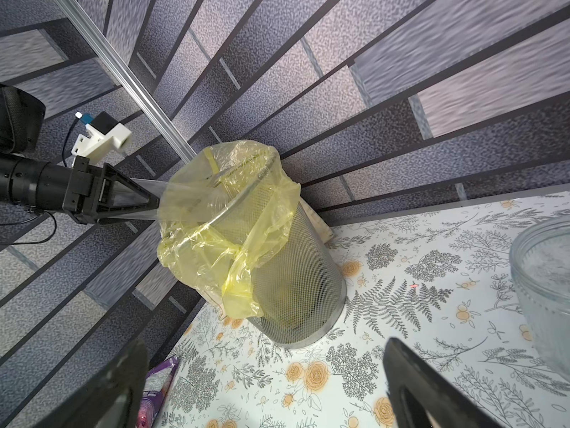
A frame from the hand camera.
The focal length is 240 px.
With the gripper as reference, the yellow bag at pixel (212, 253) sits to the left.
With the gripper as reference, the jar sits to the right.
Measured along the approach axis, the fingertips are short of the yellow bag by 18.3 cm.
Ignoring sideways offset, the jar is ahead of the fingertips along the tool axis by 8.1 cm.
